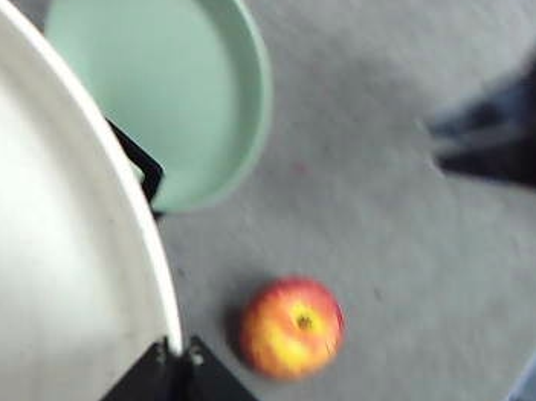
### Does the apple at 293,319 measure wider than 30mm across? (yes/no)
yes

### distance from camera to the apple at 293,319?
48.5cm.

